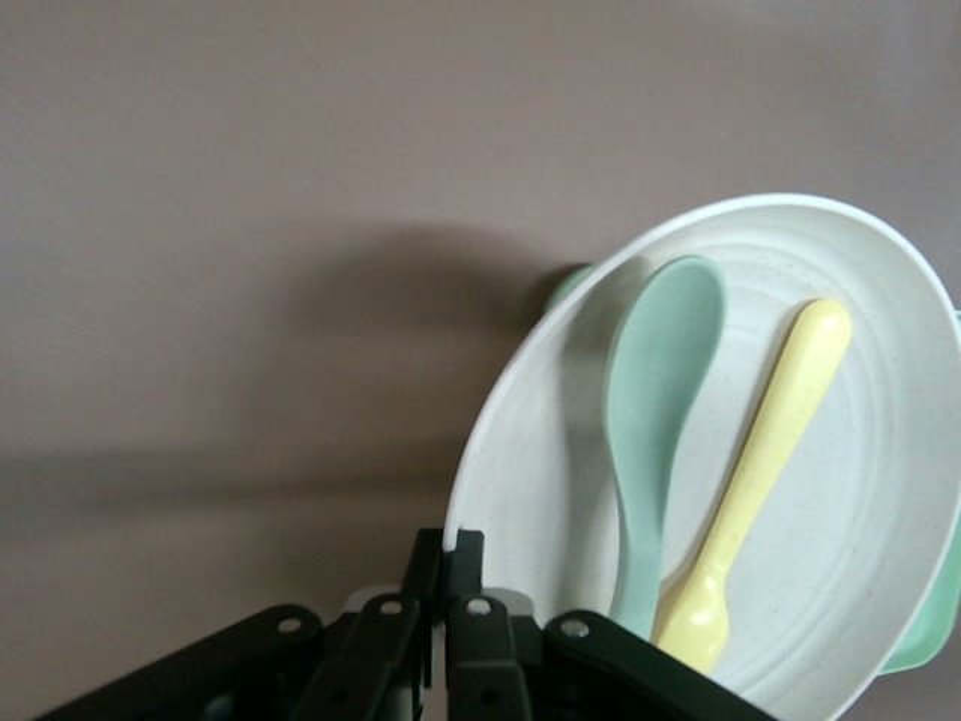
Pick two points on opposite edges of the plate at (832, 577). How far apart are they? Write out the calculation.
True size ≈ 12.6 cm
Edge pixels: (676, 573), (826, 199)
Size in pixels = √((826 − 676)² + (573 − 199)²) = 403 px
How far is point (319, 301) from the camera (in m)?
0.242
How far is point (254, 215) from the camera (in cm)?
22.8
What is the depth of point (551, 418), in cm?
16.5
